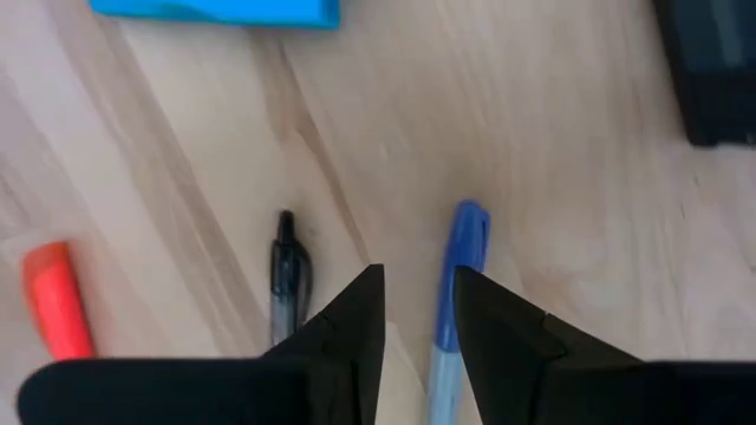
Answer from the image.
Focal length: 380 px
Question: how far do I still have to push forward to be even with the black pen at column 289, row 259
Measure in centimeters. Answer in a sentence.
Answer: Along the gripper's pointing direction, the black pen at column 289, row 259 lies ahead of the fingertips by 2.3 cm.

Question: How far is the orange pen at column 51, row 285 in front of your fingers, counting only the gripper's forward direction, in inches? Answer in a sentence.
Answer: Depth-wise, along the approach, the orange pen at column 51, row 285 lies in front of the fingers by 1.2 in.

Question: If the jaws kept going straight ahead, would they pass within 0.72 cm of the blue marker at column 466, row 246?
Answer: No.

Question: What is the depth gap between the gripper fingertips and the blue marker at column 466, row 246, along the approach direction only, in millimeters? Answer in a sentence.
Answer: Along the tool axis, the blue marker at column 466, row 246 sits beyond the tool tip by 16 mm.

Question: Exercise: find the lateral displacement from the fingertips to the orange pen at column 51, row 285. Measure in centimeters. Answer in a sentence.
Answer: The lateral move that lines the hand up with the orange pen at column 51, row 285 is 13.8 cm to the left.

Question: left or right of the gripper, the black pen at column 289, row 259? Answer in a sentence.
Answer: Horizontally, the black pen at column 289, row 259 is offset from the gripper to the left.

